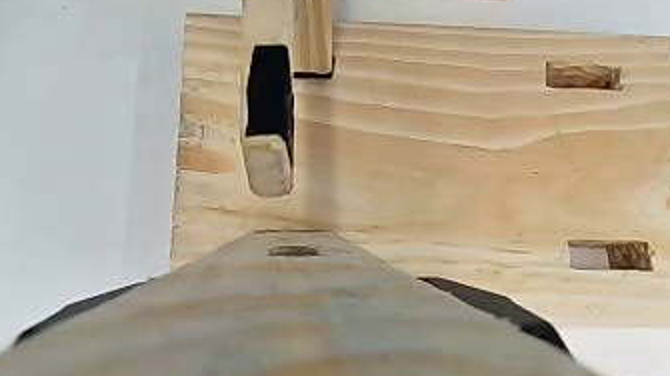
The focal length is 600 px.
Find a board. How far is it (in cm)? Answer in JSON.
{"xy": [467, 161], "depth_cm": 24.7}
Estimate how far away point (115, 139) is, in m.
0.287
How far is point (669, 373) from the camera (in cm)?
27.4
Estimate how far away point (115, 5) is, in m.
0.306
